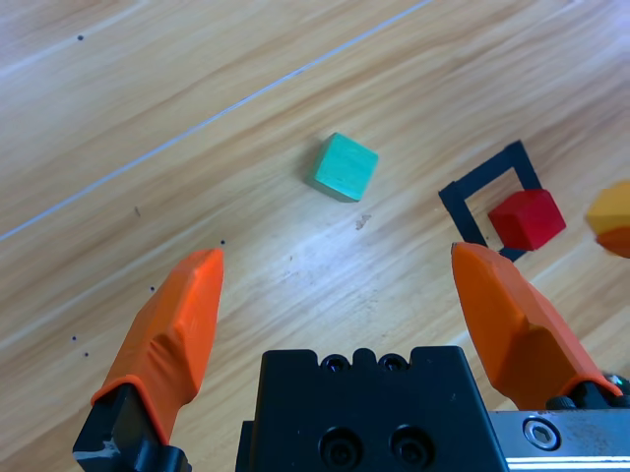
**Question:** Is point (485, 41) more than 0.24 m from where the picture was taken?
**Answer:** Yes.

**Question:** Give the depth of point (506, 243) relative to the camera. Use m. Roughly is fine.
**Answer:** 0.37 m.

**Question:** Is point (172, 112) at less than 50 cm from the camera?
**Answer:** Yes.

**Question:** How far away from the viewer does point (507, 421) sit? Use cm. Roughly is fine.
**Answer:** 7 cm.

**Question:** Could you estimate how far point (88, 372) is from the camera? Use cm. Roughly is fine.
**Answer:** 30 cm.

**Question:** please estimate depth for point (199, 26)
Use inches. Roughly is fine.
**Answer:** 12 in.

